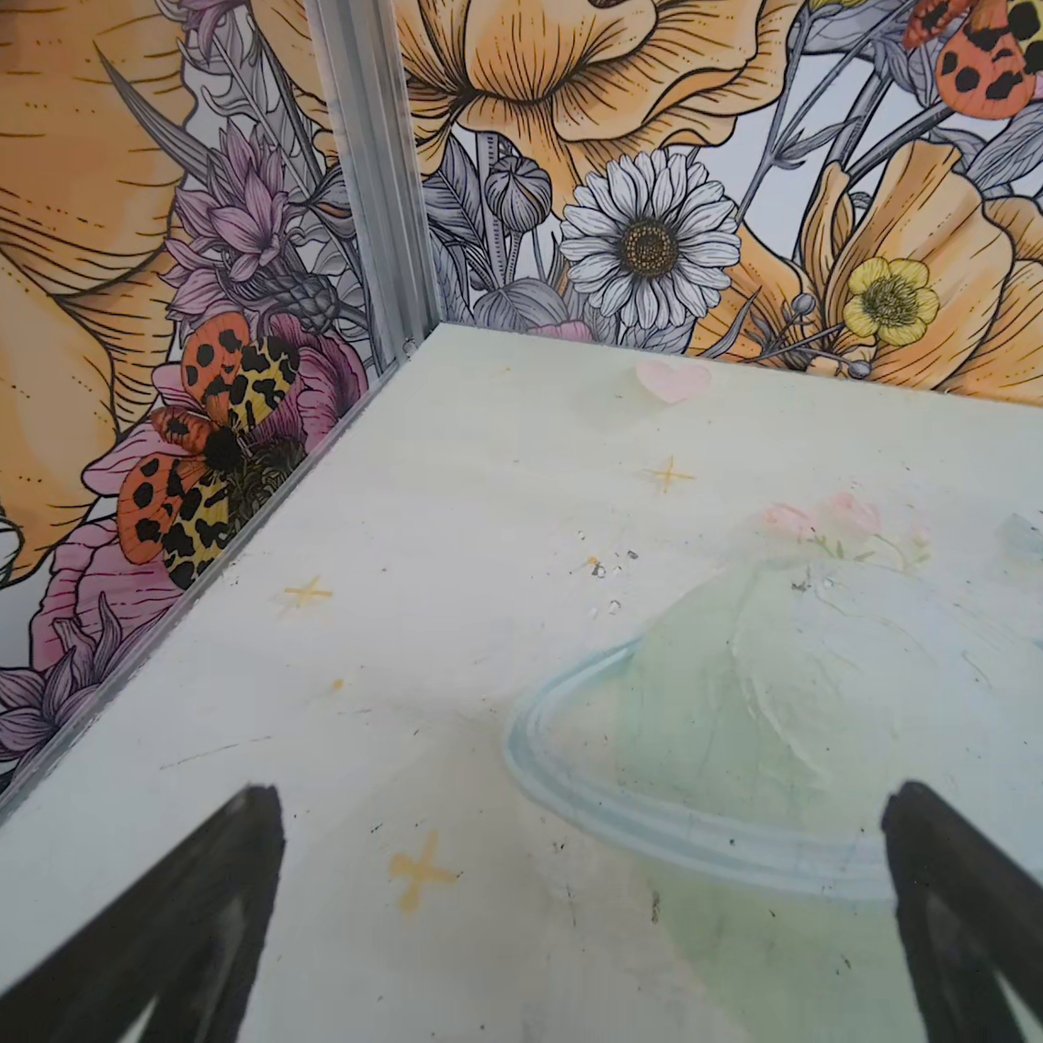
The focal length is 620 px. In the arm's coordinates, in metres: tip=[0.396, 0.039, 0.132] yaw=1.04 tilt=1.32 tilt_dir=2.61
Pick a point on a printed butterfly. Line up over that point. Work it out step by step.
Printed butterfly: at (187, 501)
Spot straight below the gripper: (593, 1013)
Gap right in the picture ≈ -0.218 m
Gap up in the picture ≈ 0.206 m
Picture right, in the arm's axes = (cos(yaw), sin(yaw)) = (cos(1.04), sin(1.04)) = (0.506, 0.862)
Picture up, in the arm's axes = (-sin(yaw), cos(yaw)) = (-0.862, 0.506)
Move = gap right × picture right + gap up × picture up = -0.218 × (0.506, 0.862) + 0.206 × (-0.862, 0.506) = (-0.288, -0.084) m
Goal = tip + move = (0.396, 0.039) + (-0.288, -0.084) = (0.108, -0.045) m
Distance to move = √((-0.288)² + (-0.084)²) = 0.300 m
Lined up before the move (within 0.02 m)? 0.300 ≥ 0.02, so no
